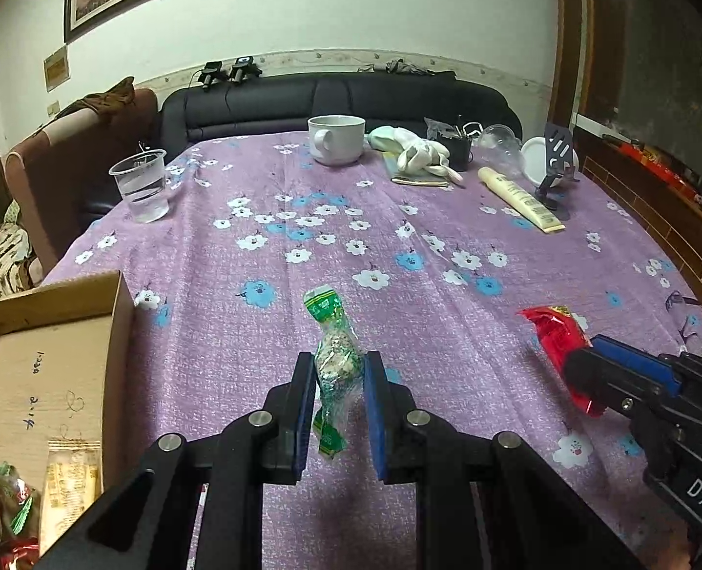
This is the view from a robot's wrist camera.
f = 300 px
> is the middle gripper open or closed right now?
it's mostly closed, with its jaws pinched around something.
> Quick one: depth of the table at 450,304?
That's 21.1 cm.
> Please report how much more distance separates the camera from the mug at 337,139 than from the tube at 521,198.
About 5.1 cm further away.
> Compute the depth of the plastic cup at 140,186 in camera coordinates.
About 27.4 cm from the camera.
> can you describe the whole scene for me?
a table with a purple flowered cloth sits in front of a black sofa, with a cardboard box of wrapped snacks at the left edge. a clear cup, a white mug, white gloves and a cream tube are towards the back of the table. black gripper arms reach in from the bottom and right, near a couple of wrapped snacks.
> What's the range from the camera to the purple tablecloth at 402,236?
That's 27.5 cm.
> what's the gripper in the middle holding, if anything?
a clear wrapped snack with green ends
